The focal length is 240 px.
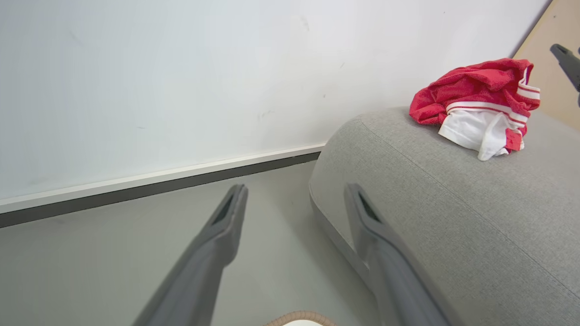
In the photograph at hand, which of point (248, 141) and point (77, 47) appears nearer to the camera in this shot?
point (77, 47)

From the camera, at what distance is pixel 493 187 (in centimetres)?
35.6

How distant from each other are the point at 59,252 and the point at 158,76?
407 mm

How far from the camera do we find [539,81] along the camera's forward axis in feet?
3.701

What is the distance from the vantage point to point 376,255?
73 mm

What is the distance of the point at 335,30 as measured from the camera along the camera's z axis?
61.2 centimetres

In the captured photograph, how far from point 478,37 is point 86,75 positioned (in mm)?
1326

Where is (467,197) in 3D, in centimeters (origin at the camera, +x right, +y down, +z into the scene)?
(26.7, 5.1, 34.9)

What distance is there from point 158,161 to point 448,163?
0.611 metres

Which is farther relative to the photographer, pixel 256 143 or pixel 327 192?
pixel 256 143

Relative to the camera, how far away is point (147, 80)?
46.1 cm

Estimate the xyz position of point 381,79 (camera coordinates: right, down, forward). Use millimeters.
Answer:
(315, -288, 828)

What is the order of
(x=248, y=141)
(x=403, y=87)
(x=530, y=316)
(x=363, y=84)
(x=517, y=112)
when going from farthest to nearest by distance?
(x=403, y=87)
(x=363, y=84)
(x=248, y=141)
(x=517, y=112)
(x=530, y=316)

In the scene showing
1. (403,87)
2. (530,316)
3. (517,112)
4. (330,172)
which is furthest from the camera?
(403,87)

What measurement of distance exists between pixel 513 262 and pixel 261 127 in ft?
1.934

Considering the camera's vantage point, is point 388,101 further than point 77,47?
Yes

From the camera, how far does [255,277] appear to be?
1.697 feet

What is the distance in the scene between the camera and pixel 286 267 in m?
0.551

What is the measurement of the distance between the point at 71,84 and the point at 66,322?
40.7cm

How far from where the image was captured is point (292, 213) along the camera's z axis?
68.4 cm

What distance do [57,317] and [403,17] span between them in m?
1.059

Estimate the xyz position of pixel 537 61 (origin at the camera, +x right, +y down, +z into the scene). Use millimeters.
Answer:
(1217, -501, 1121)

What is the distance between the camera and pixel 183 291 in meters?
0.059
